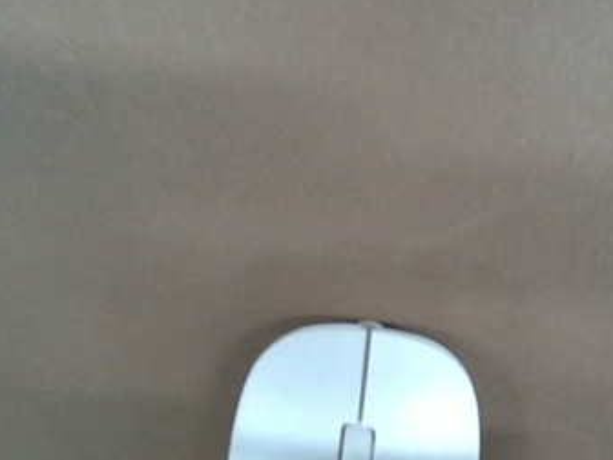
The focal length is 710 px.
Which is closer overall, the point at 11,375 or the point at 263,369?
the point at 263,369

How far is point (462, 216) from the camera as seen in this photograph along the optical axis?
0.159 metres

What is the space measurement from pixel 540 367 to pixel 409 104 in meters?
0.069

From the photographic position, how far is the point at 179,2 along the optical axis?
158 millimetres

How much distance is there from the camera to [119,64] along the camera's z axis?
0.529ft

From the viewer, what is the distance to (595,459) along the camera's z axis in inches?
6.49

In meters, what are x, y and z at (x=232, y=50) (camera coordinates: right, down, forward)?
(-0.015, -0.038, 0.158)

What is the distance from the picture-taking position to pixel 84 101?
0.536 feet

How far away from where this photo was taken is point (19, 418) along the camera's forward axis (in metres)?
0.179

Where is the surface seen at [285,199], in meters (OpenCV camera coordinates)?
(-0.004, -0.007, 0.163)

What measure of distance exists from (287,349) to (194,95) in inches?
2.31

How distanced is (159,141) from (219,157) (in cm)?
1.4

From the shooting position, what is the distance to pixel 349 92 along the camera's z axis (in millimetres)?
157

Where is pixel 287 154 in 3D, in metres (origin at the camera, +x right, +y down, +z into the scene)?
(-0.004, -0.016, 0.161)

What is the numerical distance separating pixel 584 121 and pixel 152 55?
95 millimetres

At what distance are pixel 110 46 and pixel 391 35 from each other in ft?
0.197

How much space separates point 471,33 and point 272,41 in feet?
0.139

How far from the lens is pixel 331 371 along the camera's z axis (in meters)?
0.150

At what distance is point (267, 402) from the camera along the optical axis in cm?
15.2

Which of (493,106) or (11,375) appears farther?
(11,375)
